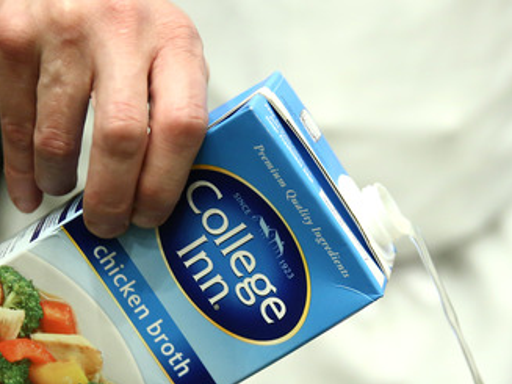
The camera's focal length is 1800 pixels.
### How far from the blue and white carton at pixel x=149, y=300 is the white cap at pixel x=376, y=217?
Straight line: 99 mm.

### I'd like the real length of the white cap, please.
close to 41 mm

